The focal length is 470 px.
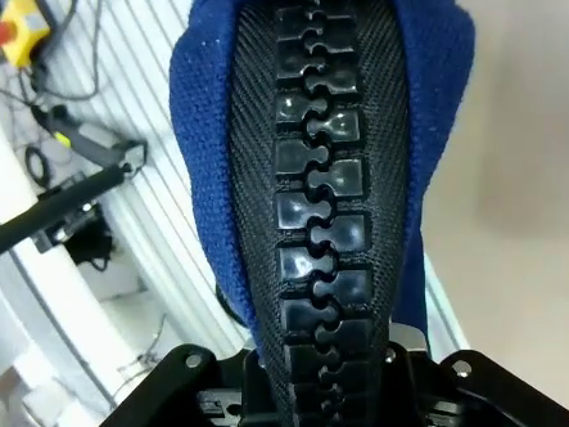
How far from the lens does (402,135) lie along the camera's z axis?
0.066 meters

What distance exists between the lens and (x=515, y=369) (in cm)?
31.5

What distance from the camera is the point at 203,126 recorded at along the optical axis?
7.3 centimetres

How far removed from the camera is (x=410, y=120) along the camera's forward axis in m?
0.066

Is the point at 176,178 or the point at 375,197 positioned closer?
the point at 375,197

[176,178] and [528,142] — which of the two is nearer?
[528,142]

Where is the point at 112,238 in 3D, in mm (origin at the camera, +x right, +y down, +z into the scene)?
(-264, 40, 687)

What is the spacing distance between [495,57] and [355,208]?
0.218 metres

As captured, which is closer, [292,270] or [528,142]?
[292,270]

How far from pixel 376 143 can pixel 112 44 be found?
569 mm

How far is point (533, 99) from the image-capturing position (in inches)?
9.19

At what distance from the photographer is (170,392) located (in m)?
0.098

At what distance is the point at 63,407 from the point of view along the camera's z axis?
2.725ft

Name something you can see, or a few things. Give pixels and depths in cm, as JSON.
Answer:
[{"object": "pouch", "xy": [421, 59], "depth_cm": 6.5}]

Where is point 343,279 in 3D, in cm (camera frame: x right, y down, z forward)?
(0.9, 1.0, 6.8)

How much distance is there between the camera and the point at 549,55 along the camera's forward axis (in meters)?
0.219

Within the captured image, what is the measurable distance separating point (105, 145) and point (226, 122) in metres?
0.571

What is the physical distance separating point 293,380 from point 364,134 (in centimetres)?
4.2
